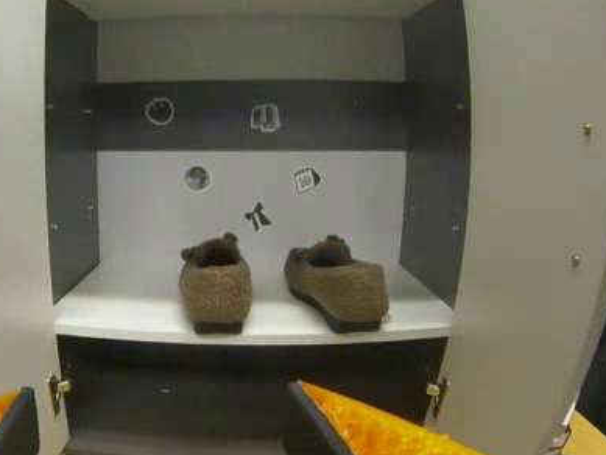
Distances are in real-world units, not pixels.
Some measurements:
The distance from the spot at (365, 75) to the spot at (140, 443) is 27.8 in.
In this image, the depth of the spot at (499, 3) is roughly 16.5 in.
The distance between the camera and the spot at (317, 116) comes out to 30.4 in.
The estimated depth of the spot at (156, 75) from the camera is 28.1 in.
